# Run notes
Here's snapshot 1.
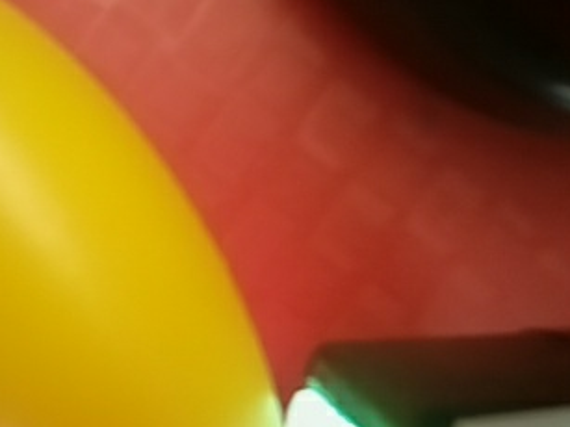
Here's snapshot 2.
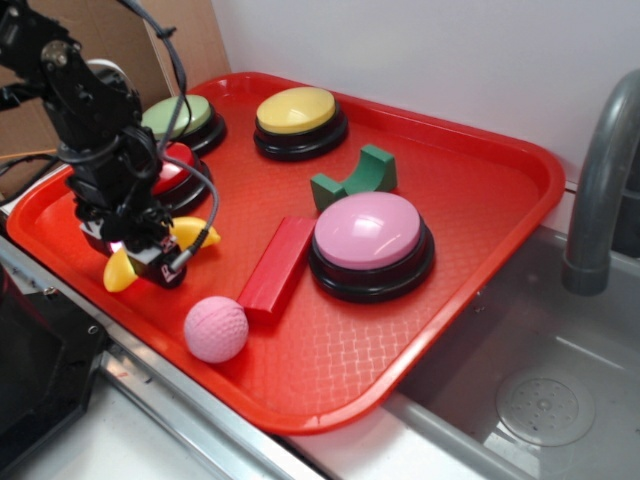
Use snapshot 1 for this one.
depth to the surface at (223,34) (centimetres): 8.3
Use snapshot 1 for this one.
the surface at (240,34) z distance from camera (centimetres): 8.4
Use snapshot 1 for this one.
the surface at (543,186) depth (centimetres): 9.5
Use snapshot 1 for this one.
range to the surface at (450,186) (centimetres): 9.1
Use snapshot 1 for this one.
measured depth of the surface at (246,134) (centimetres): 8.4
